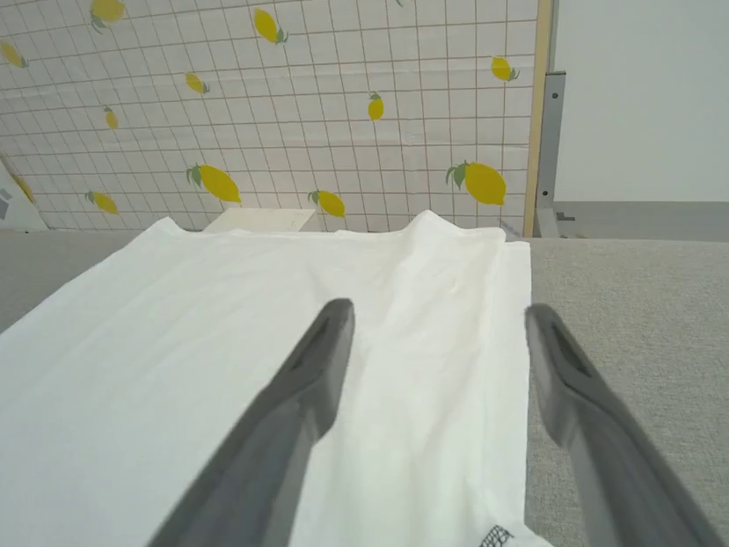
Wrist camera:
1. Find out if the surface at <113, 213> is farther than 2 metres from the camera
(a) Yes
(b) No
b
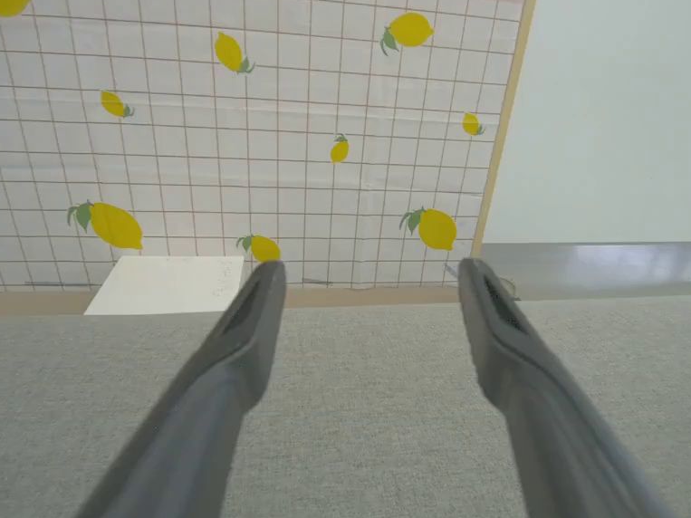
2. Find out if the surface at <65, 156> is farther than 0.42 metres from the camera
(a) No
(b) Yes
b
